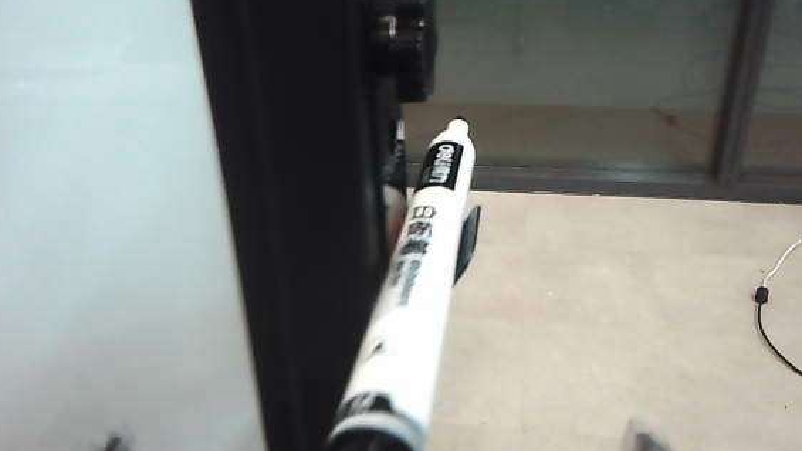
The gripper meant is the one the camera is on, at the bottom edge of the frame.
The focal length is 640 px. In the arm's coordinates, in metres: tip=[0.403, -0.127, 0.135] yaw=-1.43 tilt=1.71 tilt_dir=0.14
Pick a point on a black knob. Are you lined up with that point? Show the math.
Black knob: at (403, 34)
Where the gripper would land, going straight down: (380, 446)
Error right in the image: about 0.000 m
Error up in the image: about 0.050 m
Image right, in the arm's axes = (cos(yaw), sin(yaw)) = (cos(-1.43), sin(-1.43)) = (0.140, -0.990)
Image up, in the arm's axes = (-sin(yaw), cos(yaw)) = (0.990, 0.140)
Move = error right * image right + error up * image up = 0.000 * (0.140, -0.990) + 0.050 * (0.990, 0.140) = (0.050, 0.007) m
Goal = tip + move = (0.403, -0.127) + (0.050, 0.007) = (0.453, -0.120) m
Length of the move = sqrt(0.050^2 + 0.007^2) = 0.050 m
Lined up (within 0.02 m)? 0.050 >= 0.02, so no
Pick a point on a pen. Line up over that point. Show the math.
Pen: at (412, 297)
Where the gripper would land, going straight down: (380, 446)
Error right in the image: about 0.002 m
Error up in the image: about 0.036 m
Image right, in the arm's axes = (cos(yaw), sin(yaw)) = (cos(-1.43), sin(-1.43)) = (0.140, -0.990)
Image up, in the arm's axes = (-sin(yaw), cos(yaw)) = (0.990, 0.140)
Move = error right * image right + error up * image up = 0.002 * (0.140, -0.990) + 0.036 * (0.990, 0.140) = (0.036, 0.003) m
Goal = tip + move = (0.403, -0.127) + (0.036, 0.003) = (0.439, -0.124) m
Length of the move = sqrt(0.036^2 + 0.003^2) = 0.036 m
Already lined up (within 0.02 m)? 0.036 >= 0.02, so no
